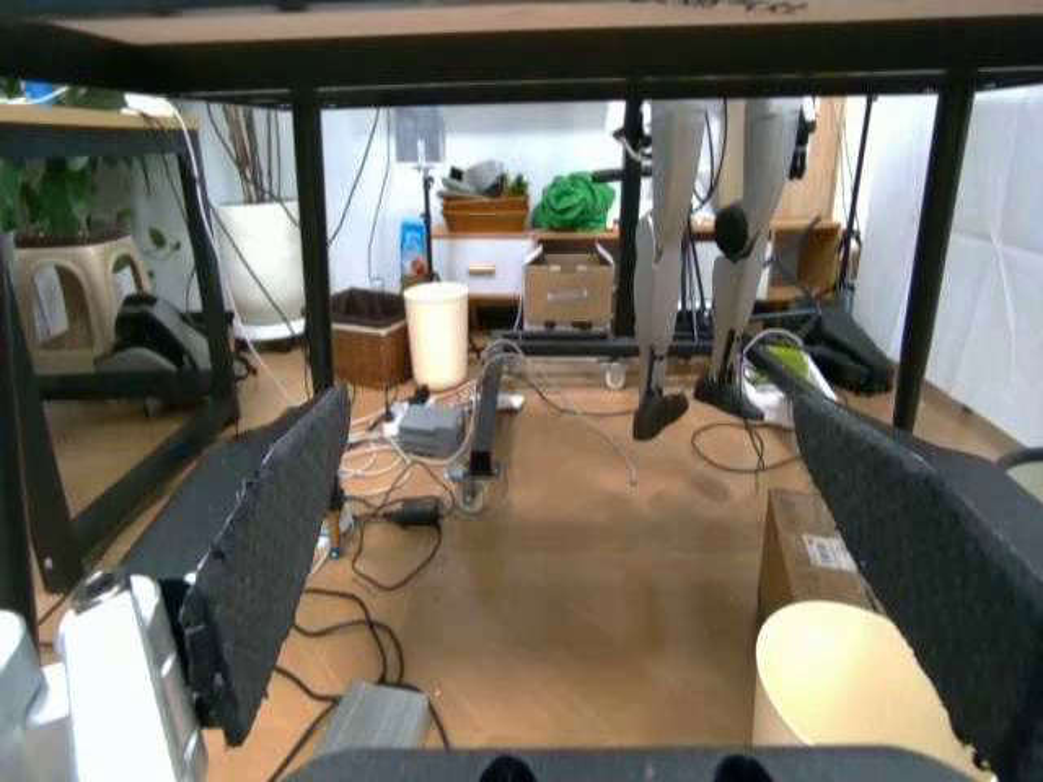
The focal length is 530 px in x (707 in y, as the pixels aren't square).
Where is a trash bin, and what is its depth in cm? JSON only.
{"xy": [435, 305], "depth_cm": 191.1}
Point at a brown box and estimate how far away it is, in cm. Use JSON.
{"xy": [805, 561], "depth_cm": 82.8}
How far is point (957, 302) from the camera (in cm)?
168.3
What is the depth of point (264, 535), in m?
0.079
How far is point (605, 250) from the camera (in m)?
2.320
